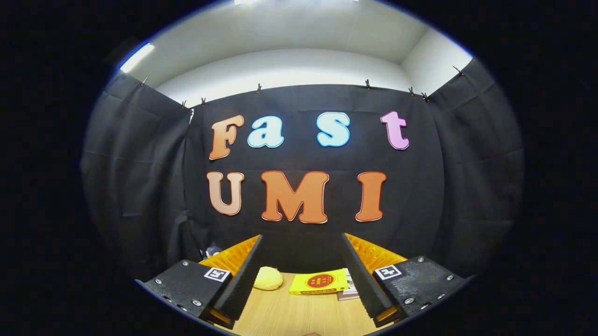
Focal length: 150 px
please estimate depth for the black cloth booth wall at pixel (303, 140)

86.4 centimetres

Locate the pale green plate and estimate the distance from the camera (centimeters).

I don't see the pale green plate anywhere in the frame.

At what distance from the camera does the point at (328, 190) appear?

80.7 centimetres

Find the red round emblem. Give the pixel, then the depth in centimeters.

(319, 282), 53.5 centimetres

